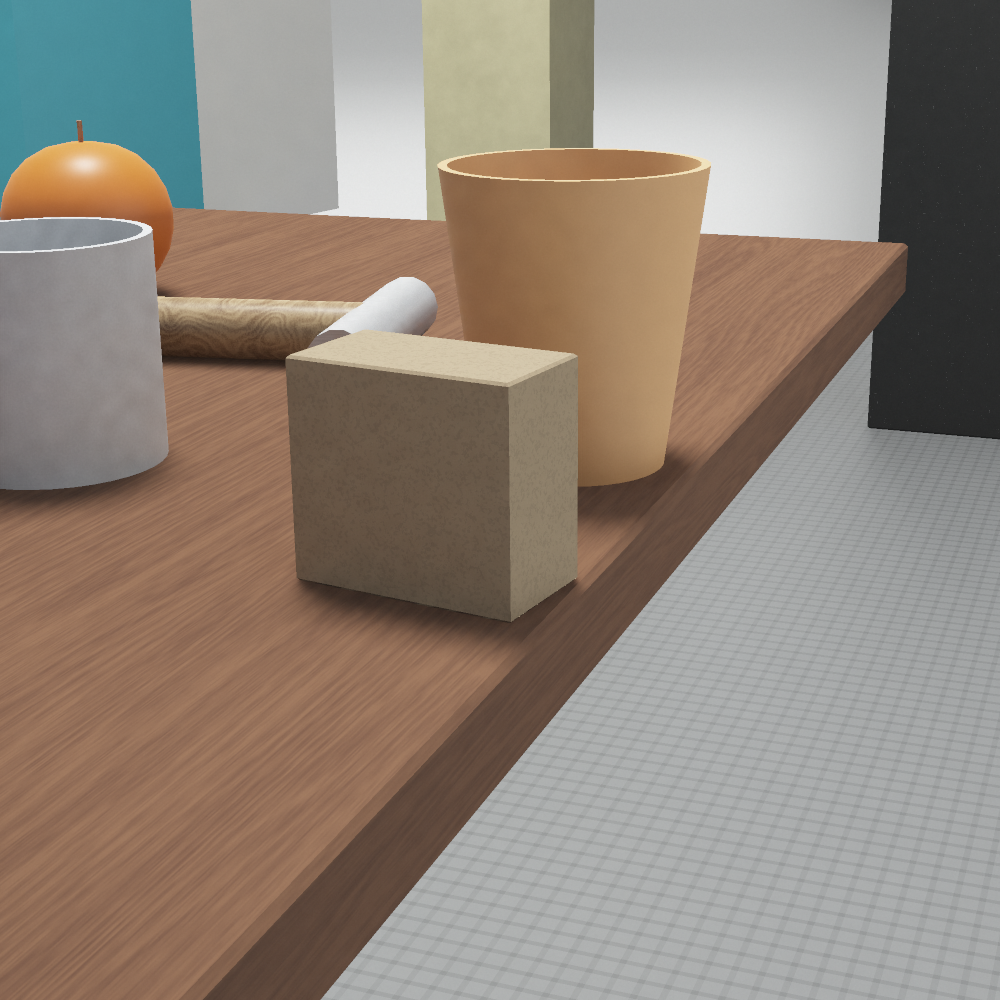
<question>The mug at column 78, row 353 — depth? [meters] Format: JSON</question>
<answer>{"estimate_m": 0.536}</answer>
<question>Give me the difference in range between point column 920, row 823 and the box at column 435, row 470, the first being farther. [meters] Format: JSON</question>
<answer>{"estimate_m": 1.377}</answer>
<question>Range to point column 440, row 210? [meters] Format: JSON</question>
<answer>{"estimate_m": 2.947}</answer>
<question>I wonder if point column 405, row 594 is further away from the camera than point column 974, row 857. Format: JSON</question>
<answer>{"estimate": false}</answer>
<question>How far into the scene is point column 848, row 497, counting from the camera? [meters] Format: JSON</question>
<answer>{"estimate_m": 2.875}</answer>
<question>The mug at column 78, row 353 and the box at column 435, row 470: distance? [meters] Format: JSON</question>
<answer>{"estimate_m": 0.162}</answer>
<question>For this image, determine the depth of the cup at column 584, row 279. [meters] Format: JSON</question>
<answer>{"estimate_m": 0.513}</answer>
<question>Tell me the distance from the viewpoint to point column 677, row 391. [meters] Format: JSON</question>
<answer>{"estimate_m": 0.657}</answer>
